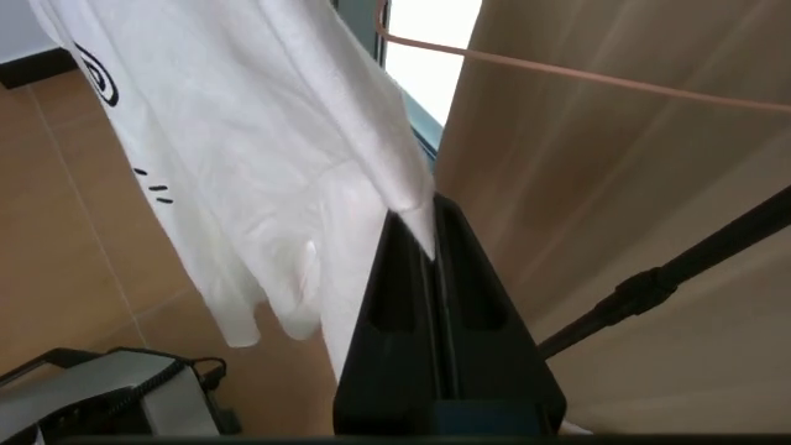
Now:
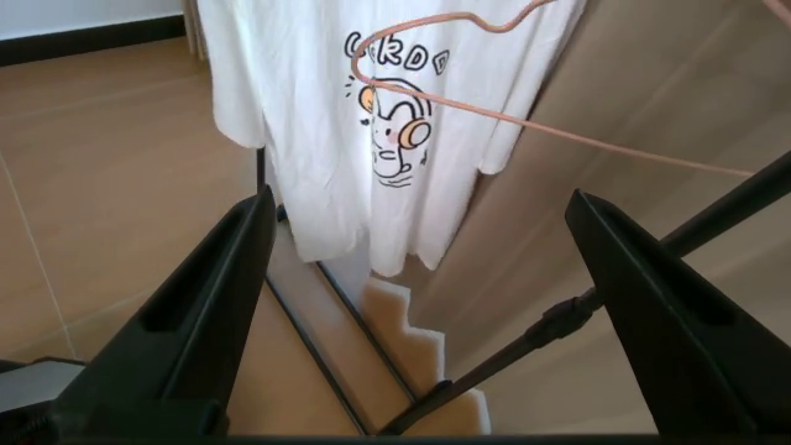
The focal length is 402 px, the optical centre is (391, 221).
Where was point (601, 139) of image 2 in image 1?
[674, 80]
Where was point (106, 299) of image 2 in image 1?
[168, 290]
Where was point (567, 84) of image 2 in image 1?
[631, 19]
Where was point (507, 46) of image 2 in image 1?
out of view
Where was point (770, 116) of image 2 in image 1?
out of view
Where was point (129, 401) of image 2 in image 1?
on the gripper
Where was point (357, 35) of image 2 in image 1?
out of view
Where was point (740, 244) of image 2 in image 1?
out of view
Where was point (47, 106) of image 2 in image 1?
[97, 111]
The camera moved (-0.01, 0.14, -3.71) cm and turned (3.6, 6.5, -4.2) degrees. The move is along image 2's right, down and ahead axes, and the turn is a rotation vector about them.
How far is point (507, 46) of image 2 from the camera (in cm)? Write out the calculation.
Same point in image 1: out of view, so can't triangulate
Depth by eye ≈ 47.5 cm
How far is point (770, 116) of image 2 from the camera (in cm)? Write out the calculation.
Same point in image 1: out of view, so can't triangulate
Depth by eye ≈ 37.5 cm
